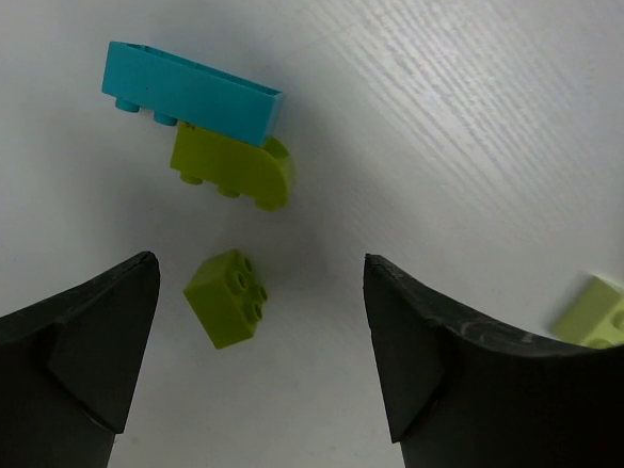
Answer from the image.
Trimming the picture strip by strip from its top, does the small lime brick @ (226, 297) survive longer than the cyan brick @ (194, 95)? Format: JSON
Answer: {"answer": "yes"}
If this photo were cropped to just its right half, would most of the cyan brick @ (194, 95) survive the crop? Format: JSON
Answer: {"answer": "no"}
